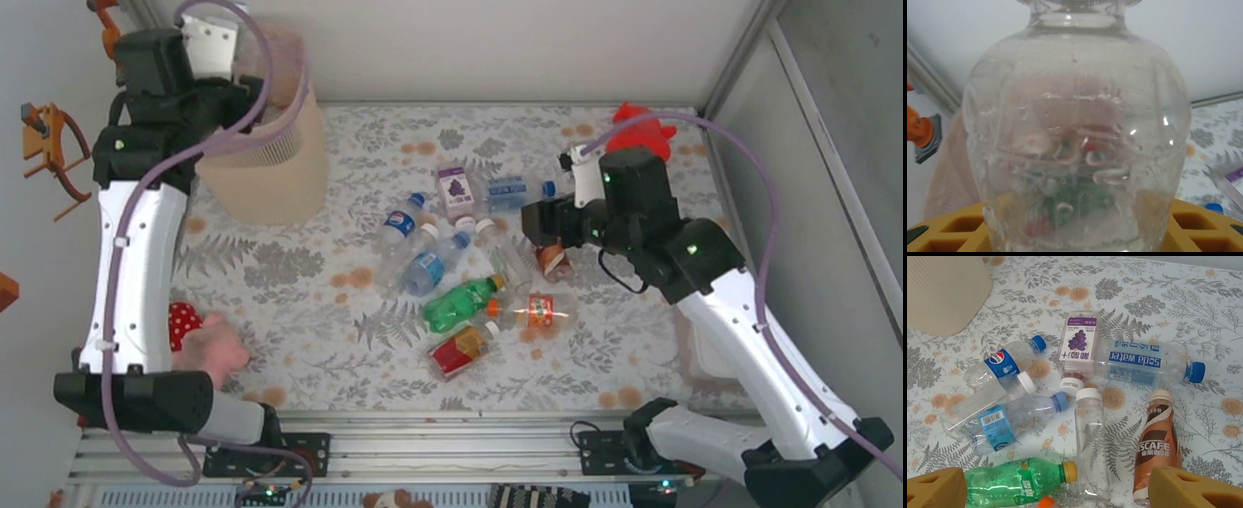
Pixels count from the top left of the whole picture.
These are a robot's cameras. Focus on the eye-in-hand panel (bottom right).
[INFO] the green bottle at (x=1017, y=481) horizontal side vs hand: Left.
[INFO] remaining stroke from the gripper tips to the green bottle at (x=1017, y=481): 18 cm.
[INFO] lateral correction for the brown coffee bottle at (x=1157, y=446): Right.
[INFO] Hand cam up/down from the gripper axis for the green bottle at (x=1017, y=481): Down.
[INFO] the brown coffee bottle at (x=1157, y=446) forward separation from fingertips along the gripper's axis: 18 cm.
